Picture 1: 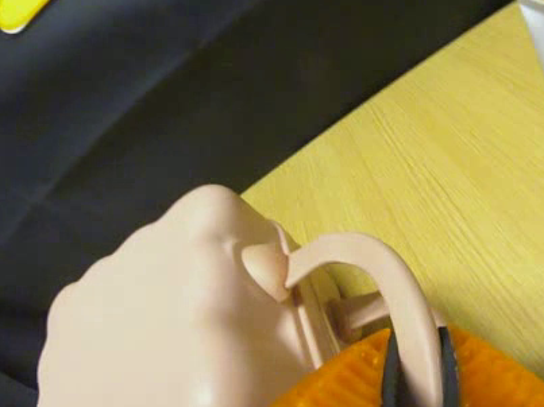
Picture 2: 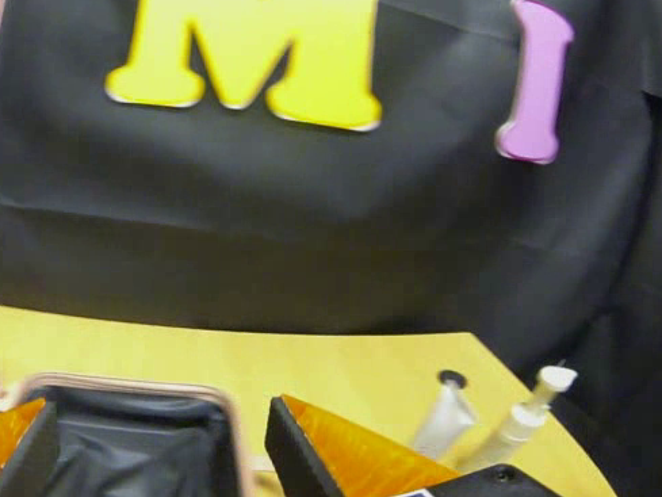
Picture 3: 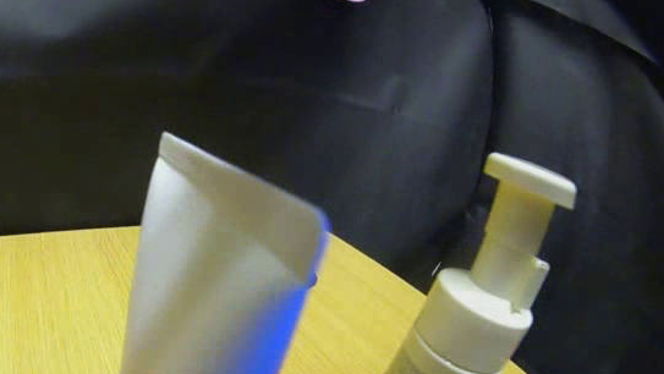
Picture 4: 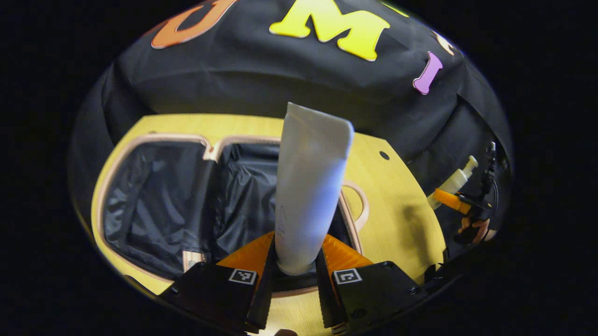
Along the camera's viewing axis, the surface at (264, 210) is 24.7 cm out.
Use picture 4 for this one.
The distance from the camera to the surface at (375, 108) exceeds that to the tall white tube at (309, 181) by 40.8 cm.
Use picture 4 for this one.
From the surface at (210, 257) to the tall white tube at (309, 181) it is 18.2 cm.
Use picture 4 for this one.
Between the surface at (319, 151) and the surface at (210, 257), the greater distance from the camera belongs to the surface at (210, 257).
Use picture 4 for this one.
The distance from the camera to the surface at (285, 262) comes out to 9.7 cm.
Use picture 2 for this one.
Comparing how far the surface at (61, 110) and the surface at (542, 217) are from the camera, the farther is the surface at (542, 217).
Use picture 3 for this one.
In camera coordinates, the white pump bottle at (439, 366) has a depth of 11.9 cm.
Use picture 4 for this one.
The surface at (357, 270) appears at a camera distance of 6.2 cm.
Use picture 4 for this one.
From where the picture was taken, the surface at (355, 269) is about 6.4 cm away.
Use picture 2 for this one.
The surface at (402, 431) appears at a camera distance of 48.1 cm.
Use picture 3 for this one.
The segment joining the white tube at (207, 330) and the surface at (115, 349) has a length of 17.0 cm.
